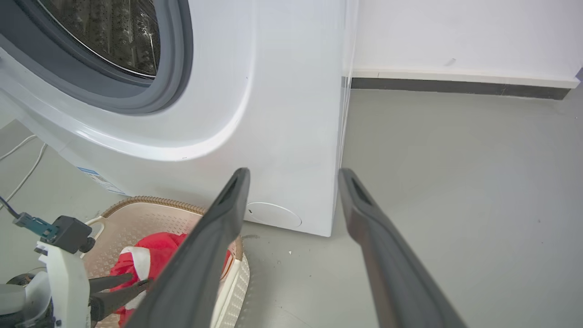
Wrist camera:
Seen from the camera, the dark baseboard at pixel (455,86) lies at a depth of 725 millimetres.
Seen from the camera, pixel (270,198) lies at a depth of 381 millimetres.
Seen from the camera, pixel (456,210) lies at a depth of 490 millimetres.
Seen from the camera, pixel (271,198) lies at a depth of 379 millimetres.
Seen from the camera, pixel (495,192) lies at a depth of 500 millimetres.
Seen from the camera, pixel (129,87) lies at a depth of 349 millimetres.
Pixel (416,56) lies at a distance from the dark baseboard at pixel (455,86) of about 172 millimetres.
